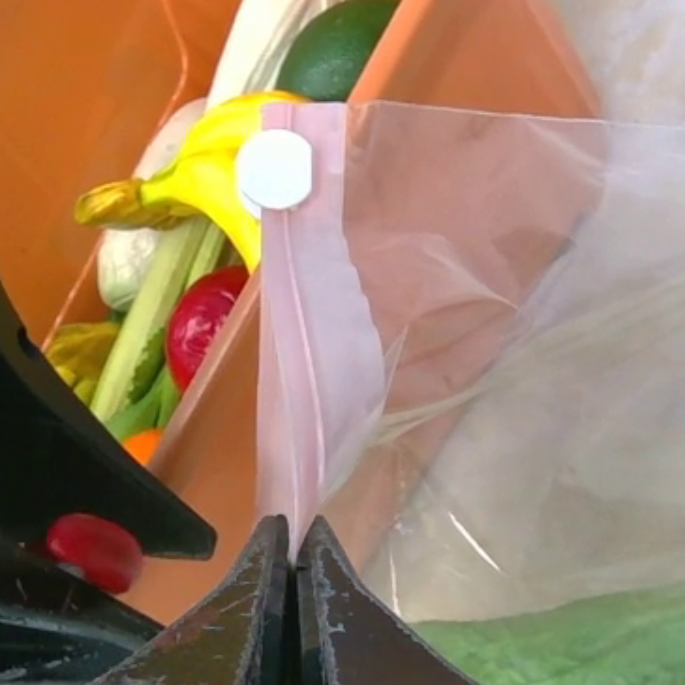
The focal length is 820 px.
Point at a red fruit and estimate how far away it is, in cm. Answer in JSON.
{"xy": [186, 325], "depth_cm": 35.6}
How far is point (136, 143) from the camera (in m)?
0.465
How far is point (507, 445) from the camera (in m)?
0.350
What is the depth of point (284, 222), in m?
0.157
